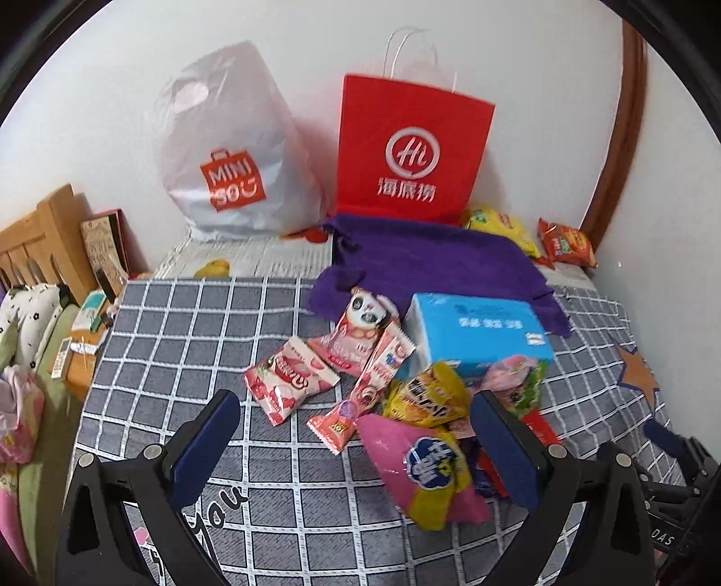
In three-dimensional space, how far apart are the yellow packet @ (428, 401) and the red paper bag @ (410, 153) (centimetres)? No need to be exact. 36 cm
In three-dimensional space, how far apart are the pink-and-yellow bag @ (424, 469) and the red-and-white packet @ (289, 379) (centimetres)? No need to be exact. 14 cm
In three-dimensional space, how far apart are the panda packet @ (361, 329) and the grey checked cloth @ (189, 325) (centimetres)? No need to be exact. 20 cm
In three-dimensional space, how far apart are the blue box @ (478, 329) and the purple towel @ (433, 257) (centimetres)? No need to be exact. 21 cm
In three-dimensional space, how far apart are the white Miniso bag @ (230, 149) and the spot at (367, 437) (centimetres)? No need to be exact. 38 cm
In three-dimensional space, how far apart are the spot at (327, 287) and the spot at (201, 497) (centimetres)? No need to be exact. 25 cm
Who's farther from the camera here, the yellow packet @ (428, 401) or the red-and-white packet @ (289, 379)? The red-and-white packet
